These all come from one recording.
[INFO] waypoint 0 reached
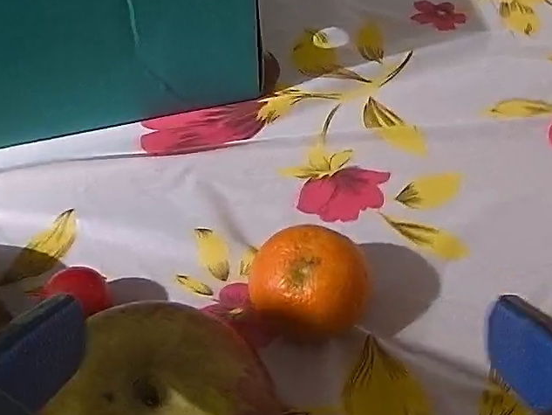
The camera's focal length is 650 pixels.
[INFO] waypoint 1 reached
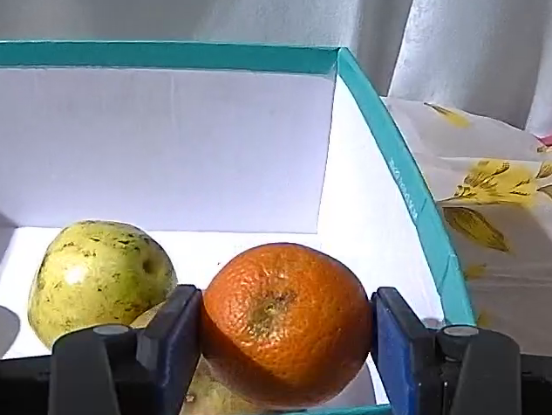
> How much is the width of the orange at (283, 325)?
1.3 in wide.
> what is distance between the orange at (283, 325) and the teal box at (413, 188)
The distance is about 4.2 in.
